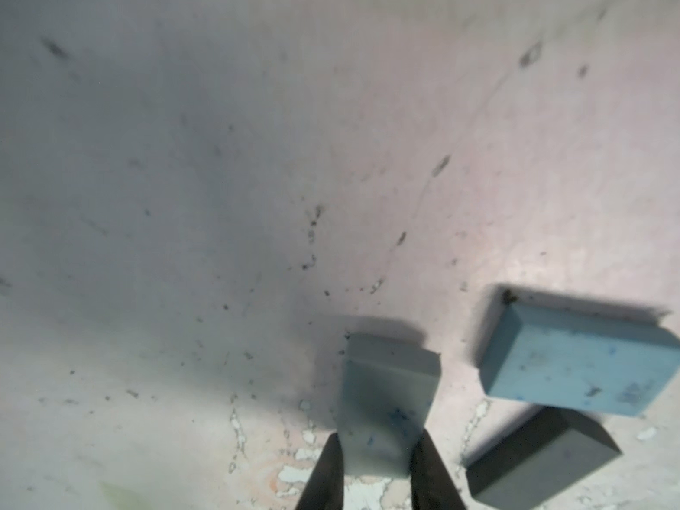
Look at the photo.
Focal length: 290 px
[request] What's the distance from my viewpoint to the blue eraser near (561, 359), in cm? Format: JSON
[reply] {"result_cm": 7.4}
[request] Tell me how wide the blue eraser near (561, 359) is. In cm, please. Format: JSON
[reply] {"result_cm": 2.6}
